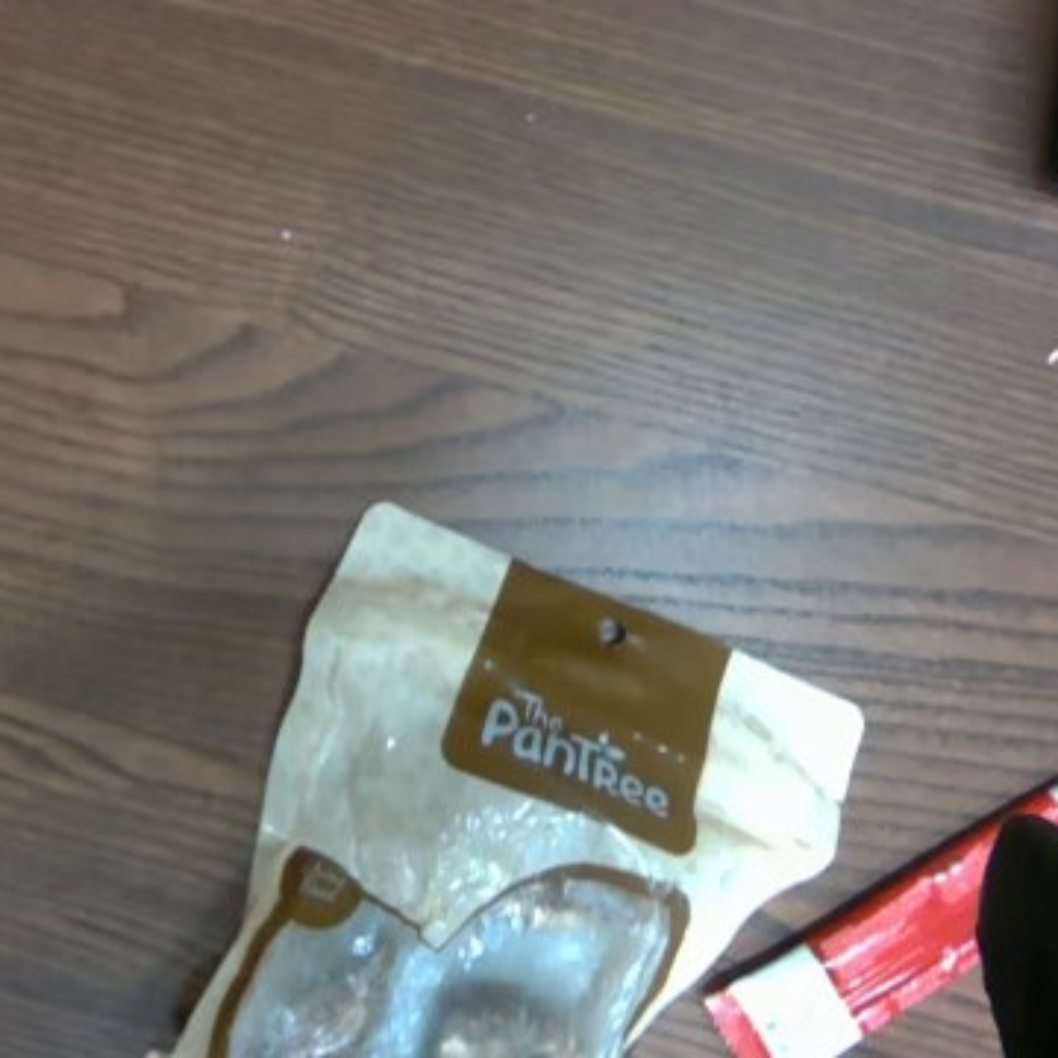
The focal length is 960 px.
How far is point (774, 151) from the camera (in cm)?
29.4
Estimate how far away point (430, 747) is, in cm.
24.7
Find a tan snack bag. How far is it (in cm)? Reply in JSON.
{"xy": [556, 783], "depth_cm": 24.6}
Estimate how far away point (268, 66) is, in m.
0.29
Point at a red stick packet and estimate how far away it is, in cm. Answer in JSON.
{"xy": [889, 950], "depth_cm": 26.7}
